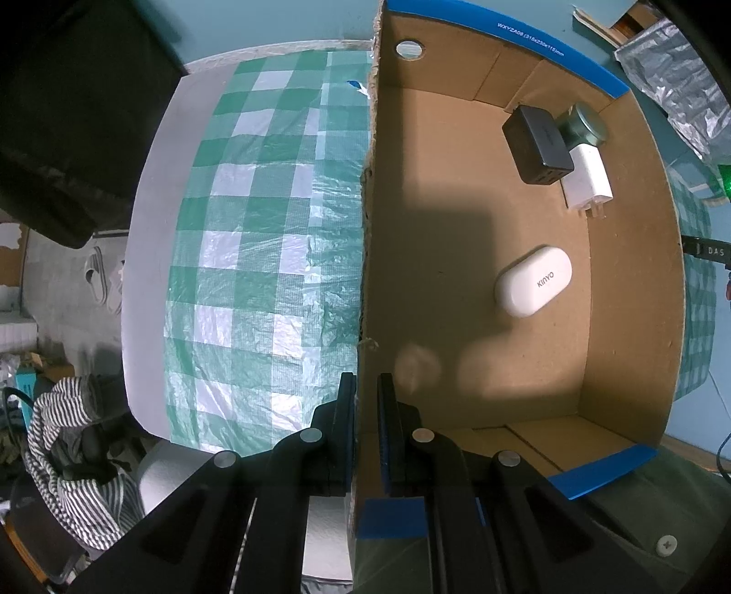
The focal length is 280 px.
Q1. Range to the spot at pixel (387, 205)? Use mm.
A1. 200 mm

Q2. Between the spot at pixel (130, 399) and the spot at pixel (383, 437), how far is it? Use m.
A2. 0.264 m

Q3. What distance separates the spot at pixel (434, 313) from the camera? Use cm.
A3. 20.1 cm

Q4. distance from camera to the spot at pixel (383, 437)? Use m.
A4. 0.084 m

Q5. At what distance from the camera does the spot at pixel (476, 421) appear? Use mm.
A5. 203 mm

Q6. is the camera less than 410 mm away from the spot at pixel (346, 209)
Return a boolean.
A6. true

